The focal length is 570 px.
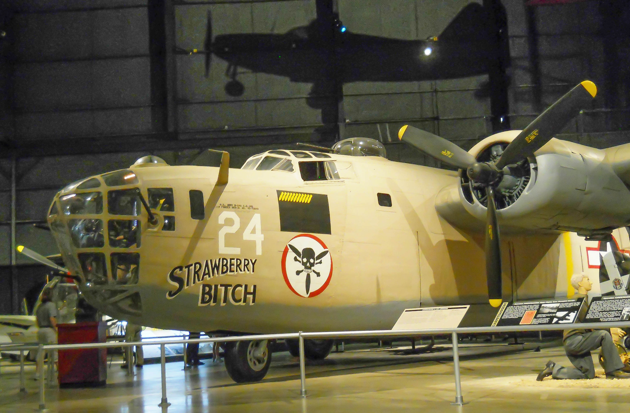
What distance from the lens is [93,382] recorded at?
10.3 m

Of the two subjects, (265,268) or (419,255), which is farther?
(419,255)

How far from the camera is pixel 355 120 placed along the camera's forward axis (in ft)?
73.0

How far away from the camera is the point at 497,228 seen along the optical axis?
388 inches

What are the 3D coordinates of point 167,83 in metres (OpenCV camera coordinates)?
(-5.59, -4.69, 21.83)

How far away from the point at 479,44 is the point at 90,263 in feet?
62.8

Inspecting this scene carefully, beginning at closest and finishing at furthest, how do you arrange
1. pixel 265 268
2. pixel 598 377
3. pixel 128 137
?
pixel 598 377, pixel 265 268, pixel 128 137

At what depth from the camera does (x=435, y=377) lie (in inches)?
355

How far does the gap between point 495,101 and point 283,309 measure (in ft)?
53.9

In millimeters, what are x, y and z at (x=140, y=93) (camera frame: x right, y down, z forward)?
(-6789, -4409, 22328)

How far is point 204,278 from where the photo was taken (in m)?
8.81

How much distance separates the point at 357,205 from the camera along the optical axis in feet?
33.7

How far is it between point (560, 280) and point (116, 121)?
16.9m

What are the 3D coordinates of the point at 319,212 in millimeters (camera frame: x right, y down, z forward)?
(78, 97, 9875)

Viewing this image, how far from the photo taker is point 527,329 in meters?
6.01

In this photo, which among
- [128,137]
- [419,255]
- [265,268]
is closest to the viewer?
[265,268]

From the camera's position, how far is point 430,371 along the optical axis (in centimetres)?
987

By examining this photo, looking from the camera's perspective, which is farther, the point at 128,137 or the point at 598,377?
the point at 128,137

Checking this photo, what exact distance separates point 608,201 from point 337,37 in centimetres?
1460

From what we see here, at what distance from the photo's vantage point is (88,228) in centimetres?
845

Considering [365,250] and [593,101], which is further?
[593,101]

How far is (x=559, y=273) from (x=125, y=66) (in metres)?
17.5

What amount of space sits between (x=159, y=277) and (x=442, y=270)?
555 centimetres
